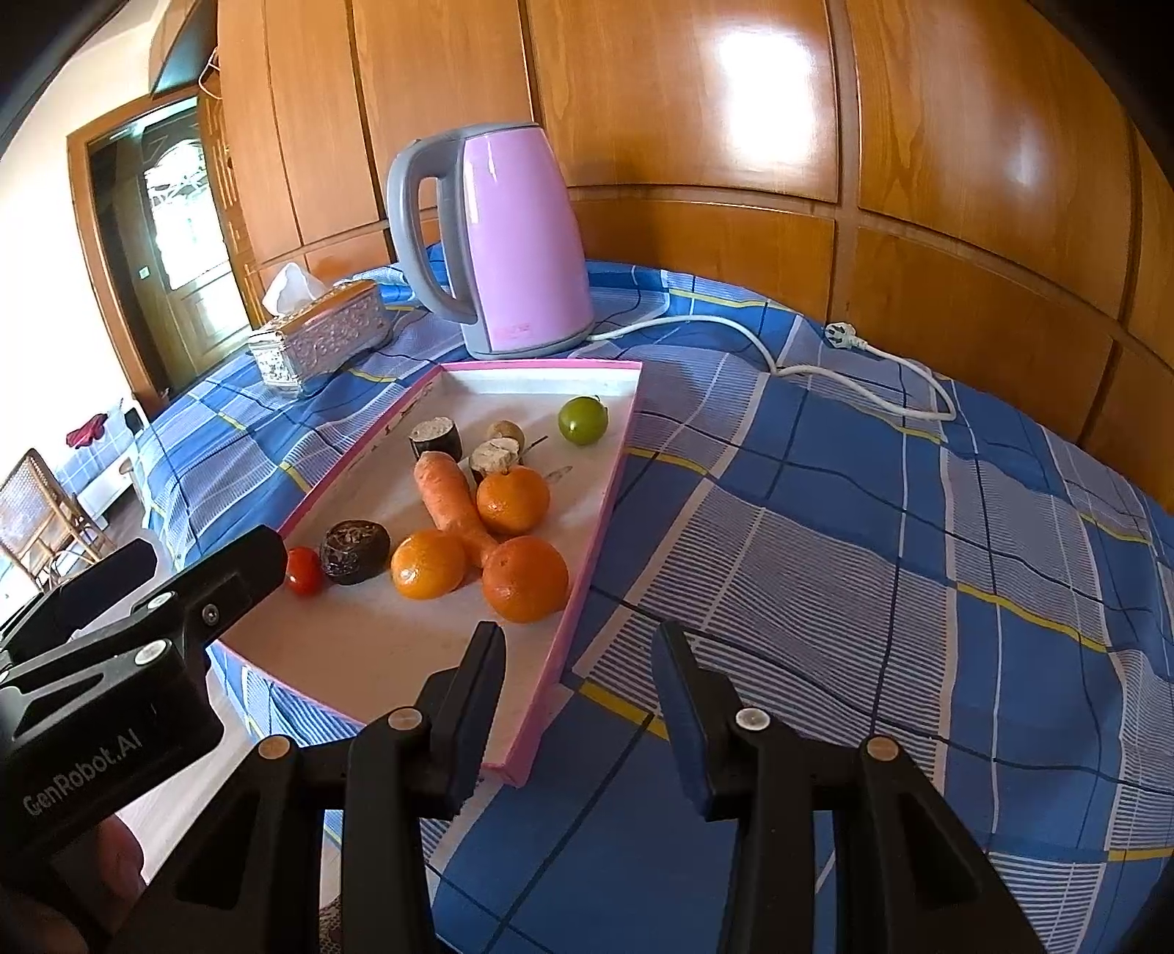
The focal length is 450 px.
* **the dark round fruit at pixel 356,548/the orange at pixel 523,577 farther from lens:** dark round fruit
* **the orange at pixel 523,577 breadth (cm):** 3.8
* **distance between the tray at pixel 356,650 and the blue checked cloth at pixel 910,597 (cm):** 29.8
